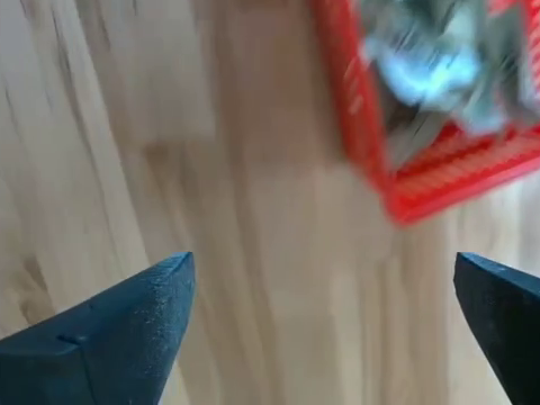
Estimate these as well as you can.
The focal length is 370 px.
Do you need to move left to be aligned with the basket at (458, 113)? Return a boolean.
false
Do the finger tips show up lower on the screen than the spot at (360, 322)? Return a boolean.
false
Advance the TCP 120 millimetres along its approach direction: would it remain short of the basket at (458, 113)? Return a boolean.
false
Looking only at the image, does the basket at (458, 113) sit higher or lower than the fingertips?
higher
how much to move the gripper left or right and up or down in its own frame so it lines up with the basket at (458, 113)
66 millimetres right / 36 millimetres up
